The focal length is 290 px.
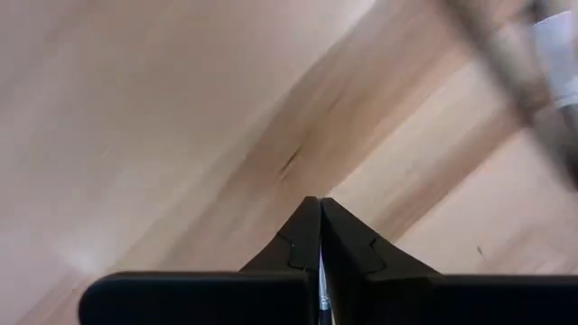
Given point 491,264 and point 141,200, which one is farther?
point 491,264

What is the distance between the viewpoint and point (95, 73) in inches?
3.99

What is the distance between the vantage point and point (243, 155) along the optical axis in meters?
0.12

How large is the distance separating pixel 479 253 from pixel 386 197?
0.07 m

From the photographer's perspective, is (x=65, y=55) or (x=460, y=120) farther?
(x=460, y=120)

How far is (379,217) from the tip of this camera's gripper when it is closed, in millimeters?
42

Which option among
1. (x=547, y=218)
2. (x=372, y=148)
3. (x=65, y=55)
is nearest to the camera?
(x=65, y=55)

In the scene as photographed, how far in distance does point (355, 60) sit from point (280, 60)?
0.097ft

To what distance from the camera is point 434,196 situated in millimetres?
138

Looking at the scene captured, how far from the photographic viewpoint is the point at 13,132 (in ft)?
0.34

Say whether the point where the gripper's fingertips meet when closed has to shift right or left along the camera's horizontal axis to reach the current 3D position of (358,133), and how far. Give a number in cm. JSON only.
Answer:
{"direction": "right", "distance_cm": 1.9}

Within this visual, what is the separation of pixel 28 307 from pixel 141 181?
0.243ft

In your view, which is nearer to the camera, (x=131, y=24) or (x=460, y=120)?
(x=131, y=24)

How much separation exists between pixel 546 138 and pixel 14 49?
220 millimetres

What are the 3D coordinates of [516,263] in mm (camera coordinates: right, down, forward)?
(124, 54, 159)

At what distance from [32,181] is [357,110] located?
5.02 inches

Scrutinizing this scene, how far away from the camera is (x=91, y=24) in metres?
0.10

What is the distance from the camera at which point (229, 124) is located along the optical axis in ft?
0.37

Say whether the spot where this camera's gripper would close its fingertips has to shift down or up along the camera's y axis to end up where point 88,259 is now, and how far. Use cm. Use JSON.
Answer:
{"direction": "down", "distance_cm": 2.0}

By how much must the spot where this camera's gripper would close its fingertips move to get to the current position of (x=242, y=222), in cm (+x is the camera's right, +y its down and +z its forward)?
(-3.1, 0.6, 1.6)

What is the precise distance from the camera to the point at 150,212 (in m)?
0.12

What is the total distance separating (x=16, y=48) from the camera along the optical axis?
3.77 inches

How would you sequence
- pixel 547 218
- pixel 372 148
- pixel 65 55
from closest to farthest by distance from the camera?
pixel 65 55 < pixel 372 148 < pixel 547 218

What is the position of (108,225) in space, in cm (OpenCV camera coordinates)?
(-7.3, 2.4, 11.7)

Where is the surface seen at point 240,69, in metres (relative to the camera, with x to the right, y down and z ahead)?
(-0.019, -0.036, 0.109)

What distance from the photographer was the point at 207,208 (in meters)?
0.12

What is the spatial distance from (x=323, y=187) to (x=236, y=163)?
3.9cm
